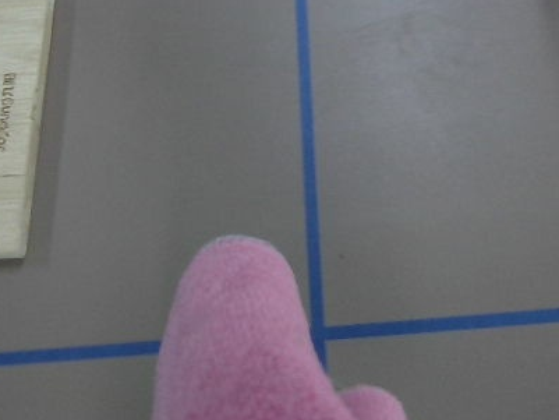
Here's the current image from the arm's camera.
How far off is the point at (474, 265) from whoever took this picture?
Roughly 48.0 cm.

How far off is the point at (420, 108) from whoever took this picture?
Roughly 51.5 cm.

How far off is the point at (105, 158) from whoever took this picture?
Roughly 53.6 cm.

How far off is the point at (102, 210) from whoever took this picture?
Roughly 52.6 cm.

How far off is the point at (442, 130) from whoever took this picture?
Roughly 50.8 cm.

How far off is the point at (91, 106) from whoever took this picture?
Roughly 55.0 cm.

